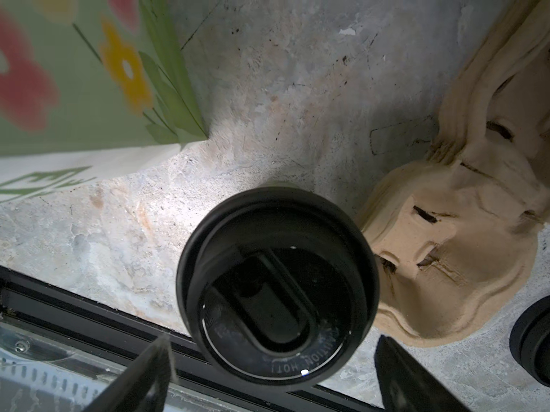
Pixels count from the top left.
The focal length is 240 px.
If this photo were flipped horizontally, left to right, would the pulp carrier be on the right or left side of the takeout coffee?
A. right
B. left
B
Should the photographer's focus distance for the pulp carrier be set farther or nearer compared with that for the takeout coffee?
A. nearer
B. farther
B
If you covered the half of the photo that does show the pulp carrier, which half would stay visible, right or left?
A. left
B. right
A
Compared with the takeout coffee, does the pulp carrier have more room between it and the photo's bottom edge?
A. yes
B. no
A
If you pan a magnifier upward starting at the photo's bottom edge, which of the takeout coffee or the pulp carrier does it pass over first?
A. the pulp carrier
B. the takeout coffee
B
